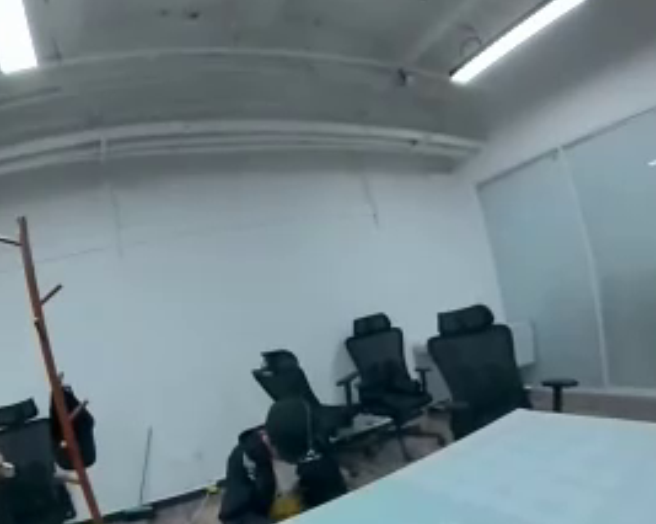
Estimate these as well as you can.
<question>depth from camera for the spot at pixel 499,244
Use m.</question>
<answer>It's 4.15 m away.</answer>
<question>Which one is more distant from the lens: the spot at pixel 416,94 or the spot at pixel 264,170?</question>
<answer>That's the spot at pixel 416,94.</answer>
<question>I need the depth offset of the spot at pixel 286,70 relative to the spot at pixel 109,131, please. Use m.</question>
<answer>The gap is 0.84 m.</answer>
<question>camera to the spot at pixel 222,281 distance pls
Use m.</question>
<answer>Estimated at 2.84 m.</answer>
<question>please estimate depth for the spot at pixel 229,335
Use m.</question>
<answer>It's roughly 2.74 m from the lens.</answer>
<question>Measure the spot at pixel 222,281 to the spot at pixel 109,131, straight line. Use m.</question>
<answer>It comes to 1.34 m.</answer>
